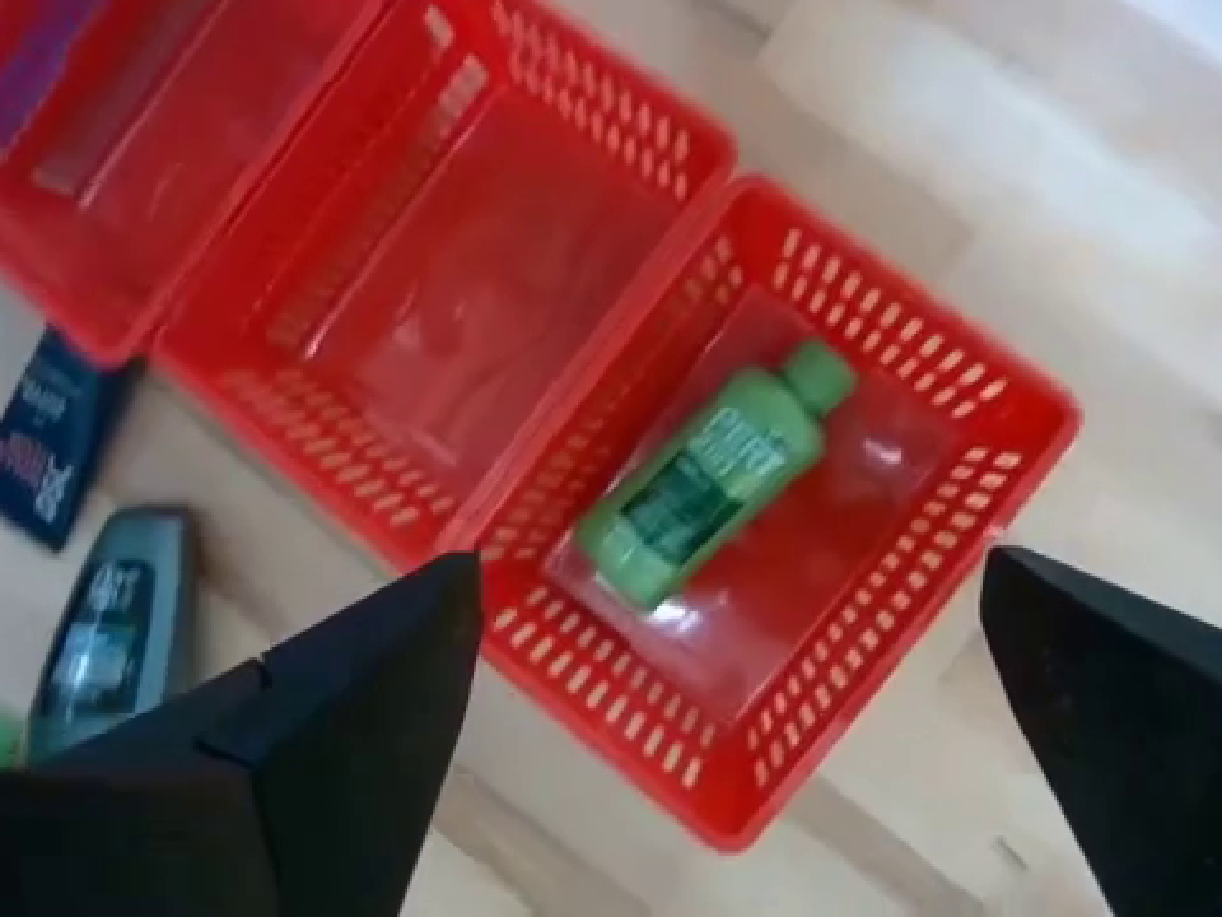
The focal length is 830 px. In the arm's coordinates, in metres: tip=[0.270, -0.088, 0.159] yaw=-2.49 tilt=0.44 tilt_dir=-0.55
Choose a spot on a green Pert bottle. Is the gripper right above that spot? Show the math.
Green Pert bottle: at (742, 449)
Where the gripper would land: (790, 540)
Error right in the picture ≈ -0.014 m
Error up in the picture ≈ 0.028 m
Picture right, in the arm's axes = (cos(yaw), sin(yaw)) = (cos(-2.49), sin(-2.49)) = (-0.795, -0.606)
Picture up, in the arm's axes = (-sin(yaw), cos(yaw)) = (0.606, -0.795)
Move = error right × picture right + error up × picture up = -0.014 × (-0.795, -0.606) + 0.028 × (0.606, -0.795) = (0.028, -0.014) m
Target = tip + move = (0.270, -0.088) + (0.028, -0.014) = (0.298, -0.102) m
Distance to move = √(0.028² + (-0.014)²) = 0.031 m
Lined up (within 0.02 m)? 0.031 ≥ 0.02, so no
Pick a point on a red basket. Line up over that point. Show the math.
Red basket: at (103, 126)
Where the gripper would land: (790, 540)
Error right in the picture ≈ -0.248 m
Error up in the picture ≈ 0.149 m
Picture right, in the arm's axes = (cos(yaw), sin(yaw)) = (cos(-2.49), sin(-2.49)) = (-0.795, -0.606)
Picture up, in the arm's axes = (-sin(yaw), cos(yaw)) = (0.606, -0.795)
Move = error right × picture right + error up × picture up = -0.248 × (-0.795, -0.606) + 0.149 × (0.606, -0.795) = (0.287, 0.032) m
Target = tip + move = (0.270, -0.088) + (0.287, 0.032) = (0.557, -0.056) m
Distance to move = √(0.287² + 0.032²) = 0.289 m
Lined up to begin with (within 0.02 m)? 0.289 ≥ 0.02, so no
